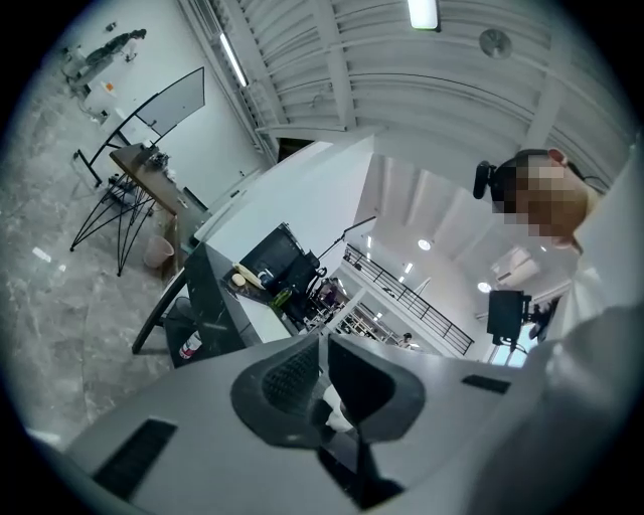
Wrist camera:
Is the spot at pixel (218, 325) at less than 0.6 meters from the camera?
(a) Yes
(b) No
a
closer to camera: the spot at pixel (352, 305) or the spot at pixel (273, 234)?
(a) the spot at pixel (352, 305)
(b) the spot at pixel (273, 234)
b
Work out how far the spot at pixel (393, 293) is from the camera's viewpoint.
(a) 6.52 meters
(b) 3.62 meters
a
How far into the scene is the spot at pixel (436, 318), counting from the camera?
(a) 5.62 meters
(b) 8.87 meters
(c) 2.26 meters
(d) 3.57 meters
a
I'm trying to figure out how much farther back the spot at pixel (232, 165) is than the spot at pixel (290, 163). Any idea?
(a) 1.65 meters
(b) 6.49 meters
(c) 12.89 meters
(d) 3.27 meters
a
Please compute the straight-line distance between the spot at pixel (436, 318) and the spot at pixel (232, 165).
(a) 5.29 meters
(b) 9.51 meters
b
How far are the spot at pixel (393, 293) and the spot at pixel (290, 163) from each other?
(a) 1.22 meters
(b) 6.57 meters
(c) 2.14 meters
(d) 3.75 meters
b
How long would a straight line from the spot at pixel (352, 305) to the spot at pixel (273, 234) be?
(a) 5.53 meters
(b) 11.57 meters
a
